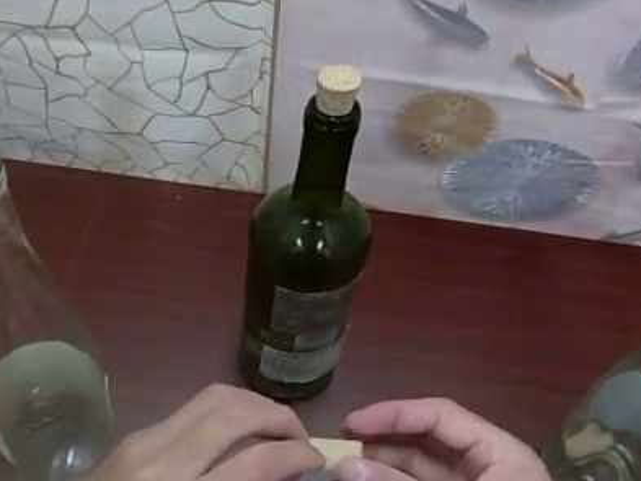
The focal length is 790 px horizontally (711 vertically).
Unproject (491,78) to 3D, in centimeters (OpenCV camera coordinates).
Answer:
(12.0, -12.8, 56.4)

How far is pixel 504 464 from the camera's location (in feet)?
1.248

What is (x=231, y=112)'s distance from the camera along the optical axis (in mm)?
640

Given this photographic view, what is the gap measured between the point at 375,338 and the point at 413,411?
0.245 metres

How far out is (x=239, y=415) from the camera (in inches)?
14.14

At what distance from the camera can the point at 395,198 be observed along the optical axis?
0.717 meters

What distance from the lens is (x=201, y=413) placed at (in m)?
0.364

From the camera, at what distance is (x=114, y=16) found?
0.554 metres

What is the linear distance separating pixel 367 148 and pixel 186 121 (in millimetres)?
155

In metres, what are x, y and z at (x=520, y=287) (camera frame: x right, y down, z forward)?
(0.173, 0.045, 0.708)

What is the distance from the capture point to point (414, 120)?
61.6cm

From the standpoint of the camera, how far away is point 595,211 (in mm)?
697

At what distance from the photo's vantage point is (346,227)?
465 mm

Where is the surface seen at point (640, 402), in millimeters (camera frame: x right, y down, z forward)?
(190, 106, 494)
